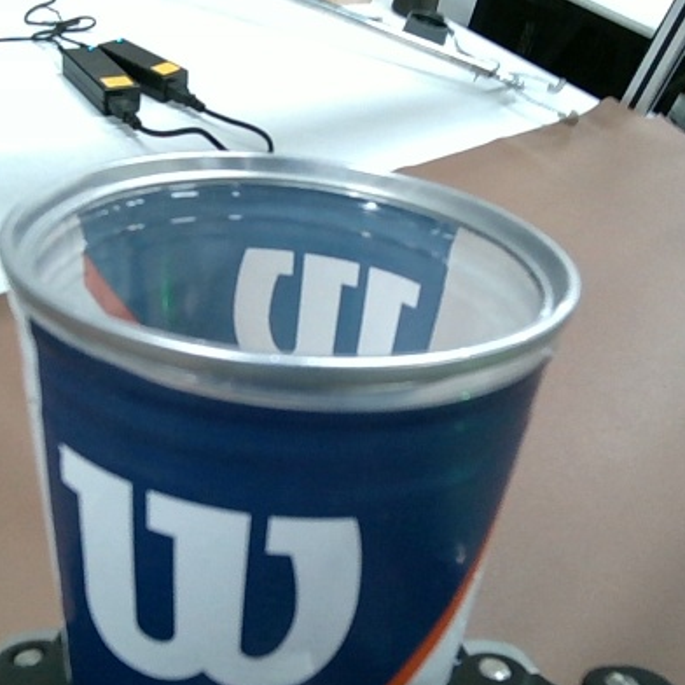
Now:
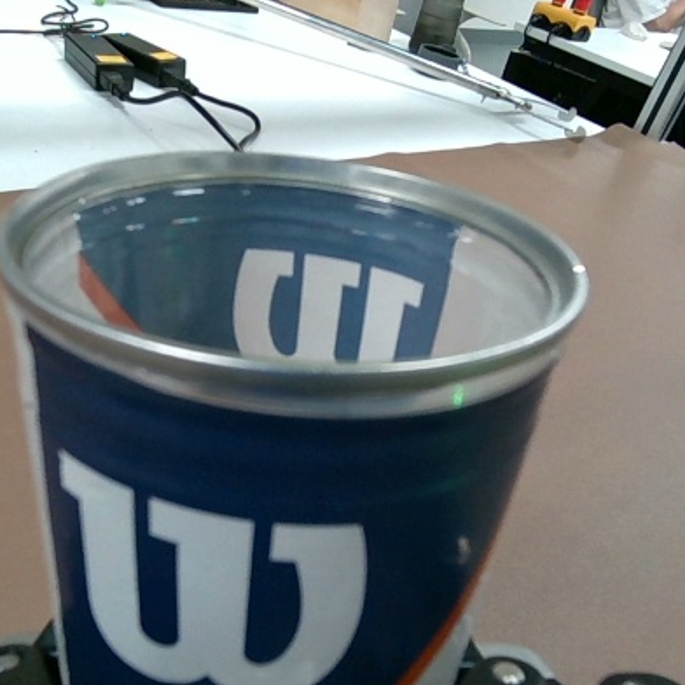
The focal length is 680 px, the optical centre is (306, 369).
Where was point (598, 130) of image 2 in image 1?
[589, 105]
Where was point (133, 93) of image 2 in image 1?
[145, 120]
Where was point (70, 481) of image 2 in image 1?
on the gripper
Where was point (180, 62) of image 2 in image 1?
[183, 73]
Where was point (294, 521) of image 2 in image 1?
moved
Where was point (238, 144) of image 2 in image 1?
hidden
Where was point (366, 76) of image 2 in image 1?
[358, 57]
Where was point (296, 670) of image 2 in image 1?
moved
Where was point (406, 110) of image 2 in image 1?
[404, 103]
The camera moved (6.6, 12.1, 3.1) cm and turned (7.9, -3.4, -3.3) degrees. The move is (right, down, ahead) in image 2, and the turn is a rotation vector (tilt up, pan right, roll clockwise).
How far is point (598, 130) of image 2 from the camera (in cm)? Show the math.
Match in image 1: (589, 105)
Lens distortion: small
With the camera's turn undone = (589, 105) rotated by (-7.9, 3.4, 3.3) degrees = (637, 220)
Parallax in y = 220 - 130 = 90 px
Pixels from centre = 220 - 369 = -149 px
Depth = (focal length * move down - pixels from centre * move ahead) / parallax = (680 * 12.1 - (-149) * 3.1) / 90 = (8228 - (-461.9)) / 90 = 8689.9 / 90 = 96.6 cm
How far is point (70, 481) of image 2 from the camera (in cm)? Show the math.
Match in image 1: it moves with the camera, so can't triangulate
Estimated depth ~ 8.6 cm
